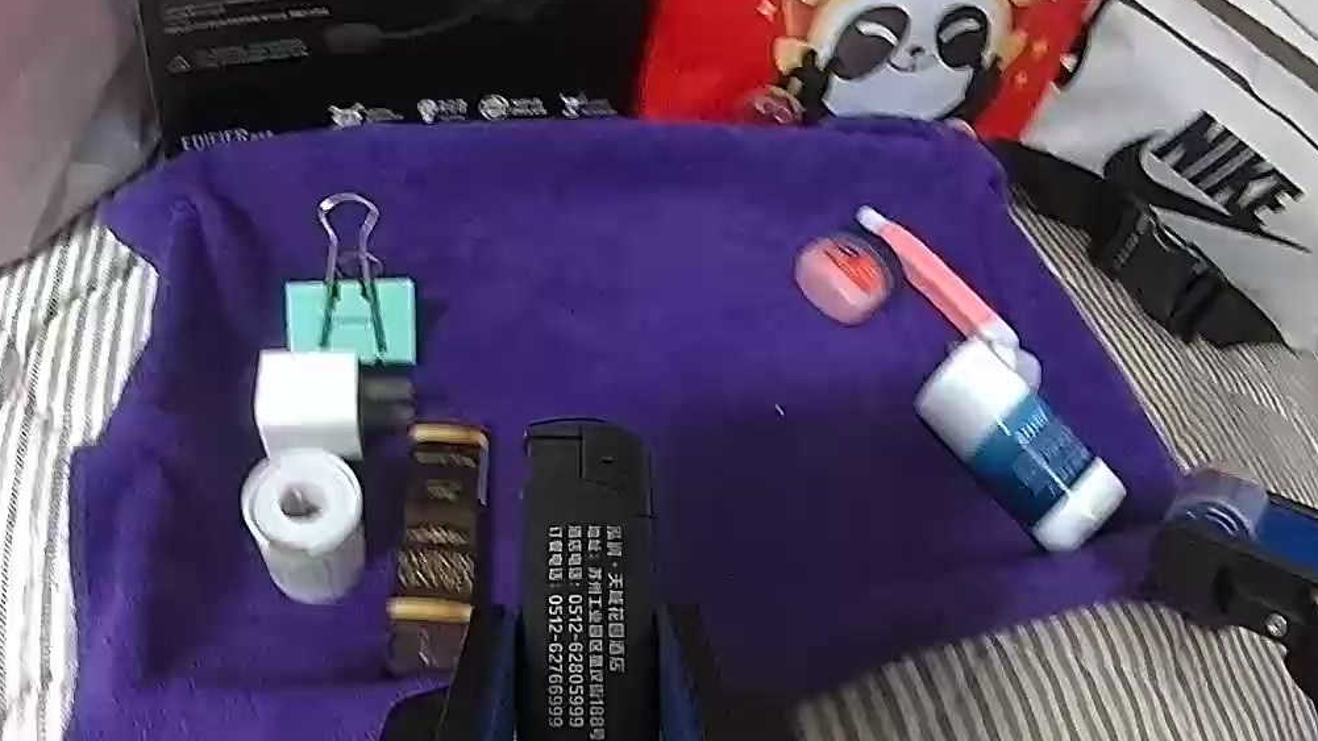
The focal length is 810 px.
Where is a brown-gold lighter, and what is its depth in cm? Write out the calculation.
Position in the image: (443, 550)
Edges: (398, 545), (482, 550)
Apparent size = √((482 - 398)² + (550 - 545)²) = 84 px
True size ≈ 2.2 cm
Distance from the camera = focal length × true size / apparent size = 810 × 2.2 / 84 = 21.2 cm
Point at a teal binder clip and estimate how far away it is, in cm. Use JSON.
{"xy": [350, 309], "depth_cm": 24.7}
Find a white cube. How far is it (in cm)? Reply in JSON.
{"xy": [311, 399], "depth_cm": 21.3}
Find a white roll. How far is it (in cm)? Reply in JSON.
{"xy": [304, 527], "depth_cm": 18.7}
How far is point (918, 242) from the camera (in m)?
0.319
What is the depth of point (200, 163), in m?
0.255
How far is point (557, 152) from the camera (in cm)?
29.4
